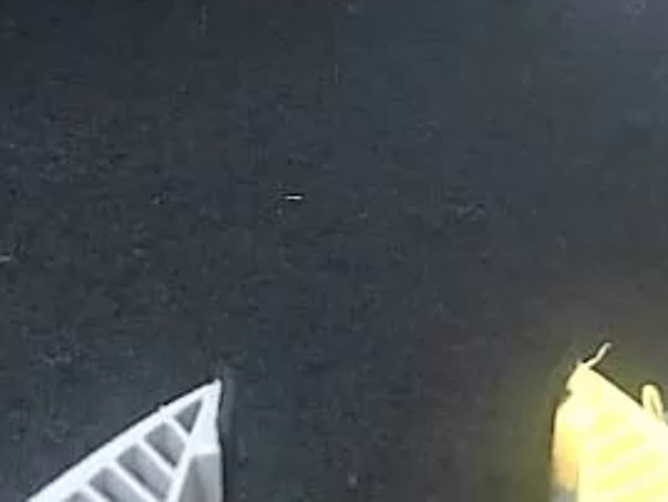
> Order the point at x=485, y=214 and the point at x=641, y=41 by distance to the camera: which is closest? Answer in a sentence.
Looking at the point at x=485, y=214 and the point at x=641, y=41, what sits nearer the lens is the point at x=485, y=214.
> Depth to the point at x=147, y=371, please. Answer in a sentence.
In this image, the depth of the point at x=147, y=371 is roughly 229 millimeters.
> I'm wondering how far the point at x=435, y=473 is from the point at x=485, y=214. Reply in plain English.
Straight-line distance, the point at x=485, y=214 to the point at x=435, y=473: 79 millimeters.
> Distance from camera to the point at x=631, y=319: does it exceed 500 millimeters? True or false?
false
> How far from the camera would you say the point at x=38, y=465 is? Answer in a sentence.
The point at x=38, y=465 sits 210 millimeters from the camera.
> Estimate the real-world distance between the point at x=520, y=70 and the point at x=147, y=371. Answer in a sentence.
The point at x=520, y=70 and the point at x=147, y=371 are 154 millimeters apart.
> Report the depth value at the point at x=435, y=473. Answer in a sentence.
The point at x=435, y=473 is at a depth of 227 millimeters.
